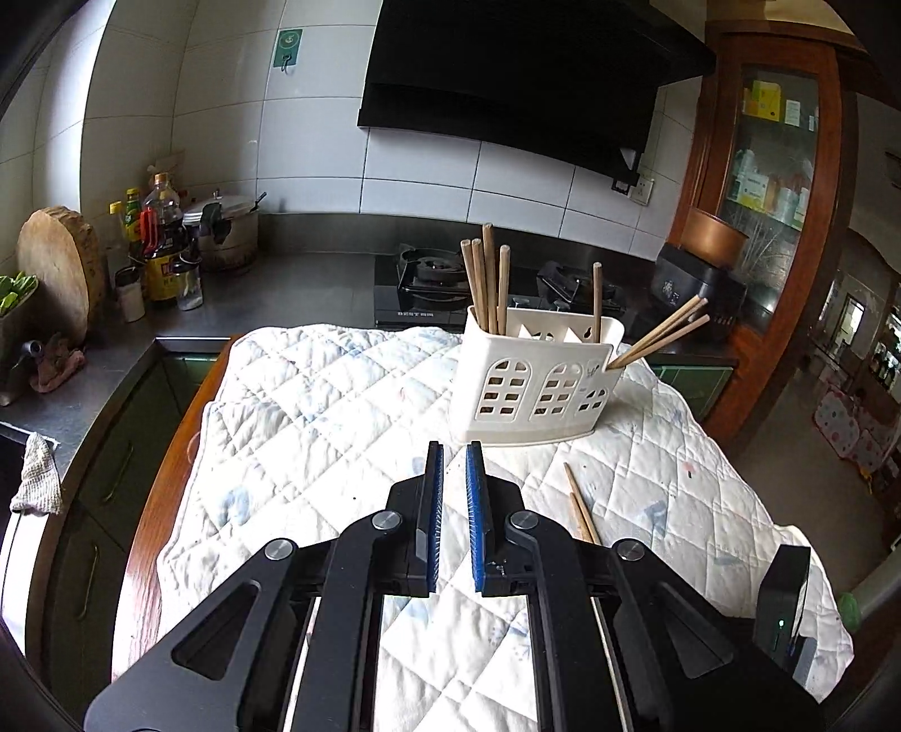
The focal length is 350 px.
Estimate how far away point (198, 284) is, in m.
0.573
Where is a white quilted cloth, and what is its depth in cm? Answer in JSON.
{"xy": [320, 415], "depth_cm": 37.8}
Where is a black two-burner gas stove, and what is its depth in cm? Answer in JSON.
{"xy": [420, 285], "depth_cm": 76.4}
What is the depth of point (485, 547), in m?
0.071
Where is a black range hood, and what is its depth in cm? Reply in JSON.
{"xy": [561, 80], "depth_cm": 69.7}
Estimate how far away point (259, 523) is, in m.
0.249
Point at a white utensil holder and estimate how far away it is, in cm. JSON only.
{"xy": [533, 384], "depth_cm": 34.0}
